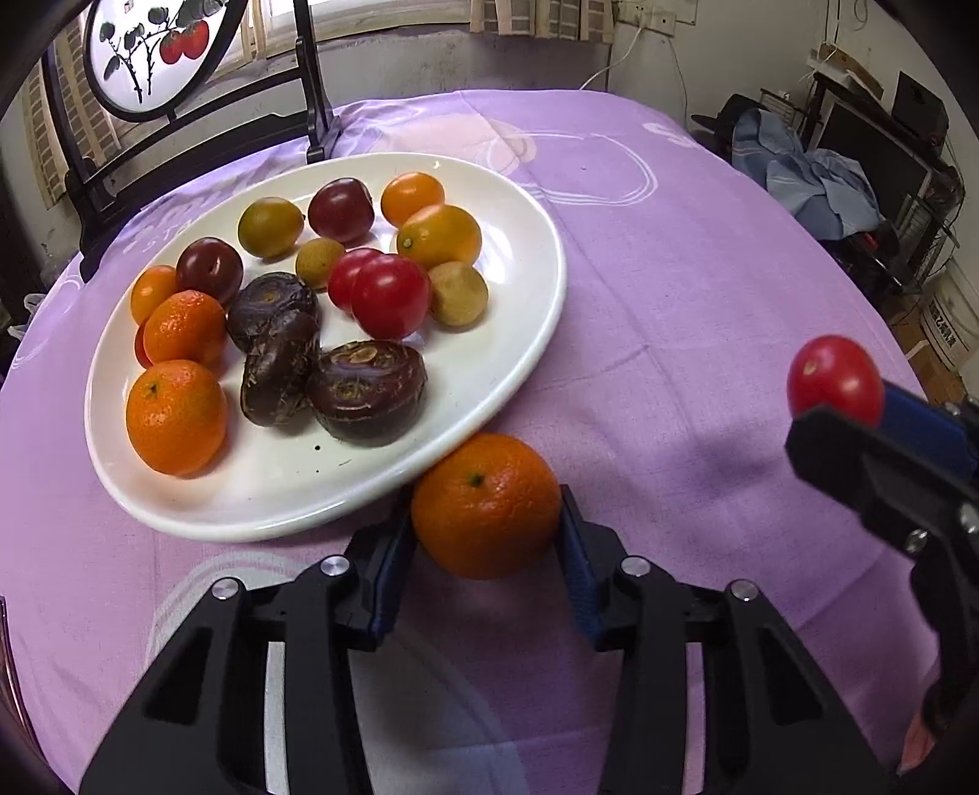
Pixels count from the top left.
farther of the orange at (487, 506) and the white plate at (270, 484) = white plate
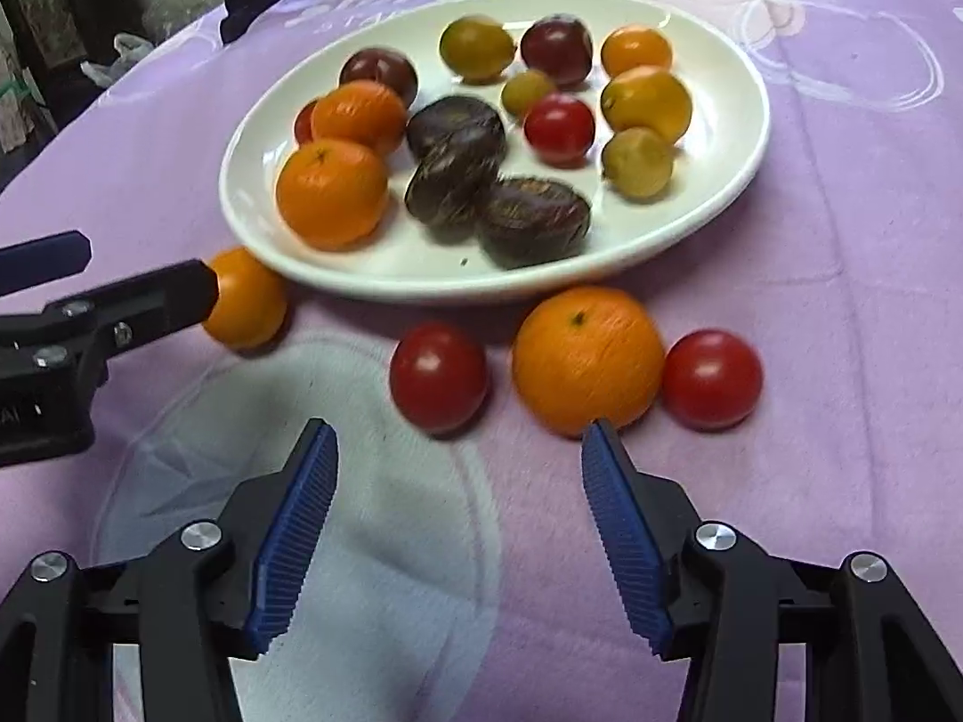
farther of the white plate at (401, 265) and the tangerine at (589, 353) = white plate
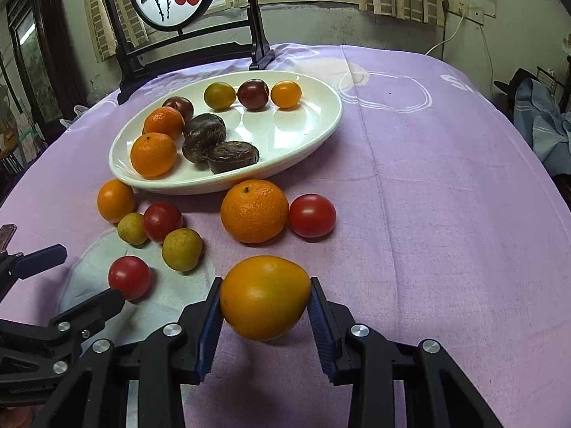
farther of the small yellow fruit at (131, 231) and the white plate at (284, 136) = white plate
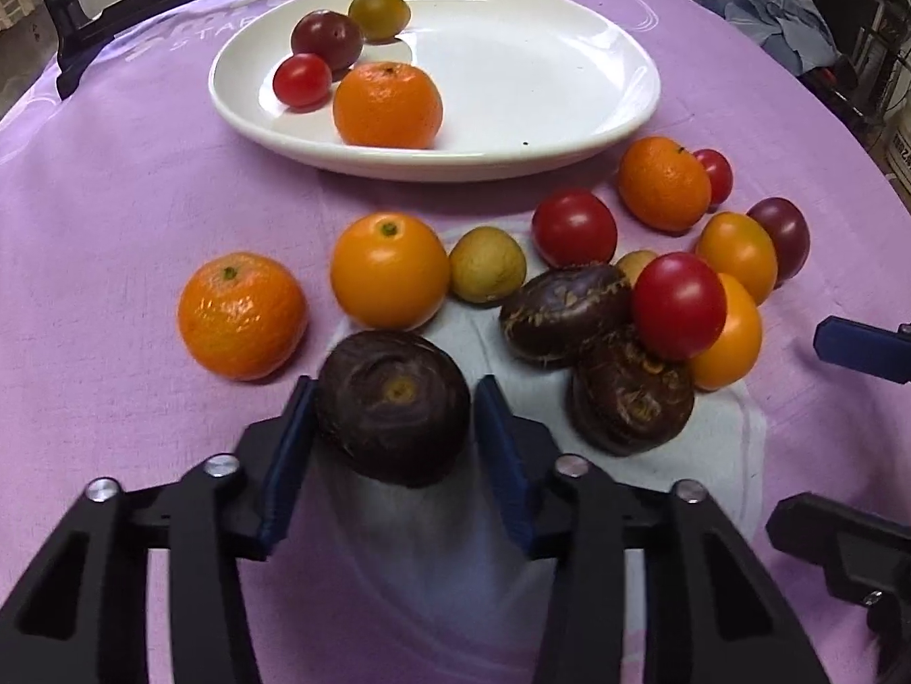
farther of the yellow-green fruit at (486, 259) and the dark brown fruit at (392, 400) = yellow-green fruit
